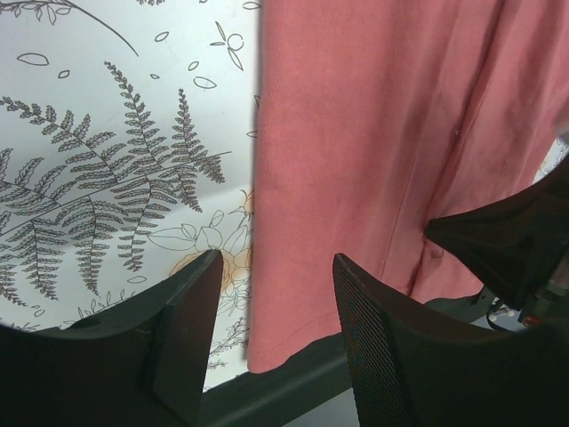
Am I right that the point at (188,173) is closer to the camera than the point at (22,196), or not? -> no
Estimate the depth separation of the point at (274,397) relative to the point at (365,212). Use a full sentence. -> Behind the point at (365,212), at a greater camera distance, sits the point at (274,397), by 8.5 cm.
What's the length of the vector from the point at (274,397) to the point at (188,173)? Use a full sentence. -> The real-world distance between the point at (274,397) and the point at (188,173) is approximately 24.3 cm.
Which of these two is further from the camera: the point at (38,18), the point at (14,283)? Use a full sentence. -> Comparing how far the point at (38,18) and the point at (14,283) are from the camera, the farther is the point at (14,283).
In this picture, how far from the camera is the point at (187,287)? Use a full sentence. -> Seen from the camera, the point at (187,287) lies at a depth of 10.0 cm.
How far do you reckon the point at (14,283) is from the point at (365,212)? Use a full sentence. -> The distance of the point at (14,283) from the point at (365,212) is about 19.6 cm.
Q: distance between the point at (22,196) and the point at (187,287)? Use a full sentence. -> From the point at (22,196) to the point at (187,287) it is 8.9 cm.
